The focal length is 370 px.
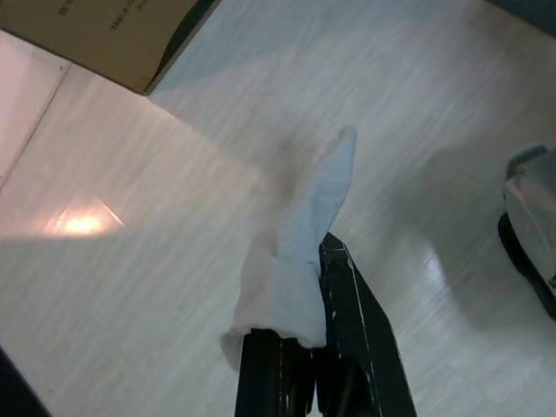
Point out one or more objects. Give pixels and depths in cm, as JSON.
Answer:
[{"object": "white tissue", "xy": [291, 261], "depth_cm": 7.5}]

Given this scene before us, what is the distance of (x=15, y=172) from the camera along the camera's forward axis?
883 millimetres

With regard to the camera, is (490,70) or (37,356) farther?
(37,356)

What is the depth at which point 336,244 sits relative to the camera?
0.290 ft

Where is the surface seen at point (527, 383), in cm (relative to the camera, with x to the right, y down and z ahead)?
(38.8, 27.2, 57.0)

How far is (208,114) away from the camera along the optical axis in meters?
0.74

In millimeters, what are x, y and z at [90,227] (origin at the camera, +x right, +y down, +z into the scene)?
(-410, 40, 812)

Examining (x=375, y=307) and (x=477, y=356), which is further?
(x=477, y=356)

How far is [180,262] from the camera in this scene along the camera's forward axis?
2.442 ft

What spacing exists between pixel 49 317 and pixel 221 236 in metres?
0.47

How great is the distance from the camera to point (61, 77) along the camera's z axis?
33.60 inches

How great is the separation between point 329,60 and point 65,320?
31.05 inches

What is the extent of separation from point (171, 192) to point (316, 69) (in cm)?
37.4

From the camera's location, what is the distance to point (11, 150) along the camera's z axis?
89.1 cm

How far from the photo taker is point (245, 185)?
71.4 centimetres

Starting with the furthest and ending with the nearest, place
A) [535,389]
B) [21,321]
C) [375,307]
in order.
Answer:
[21,321], [535,389], [375,307]

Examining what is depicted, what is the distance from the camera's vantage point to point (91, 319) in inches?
31.65

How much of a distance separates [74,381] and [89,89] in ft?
2.12
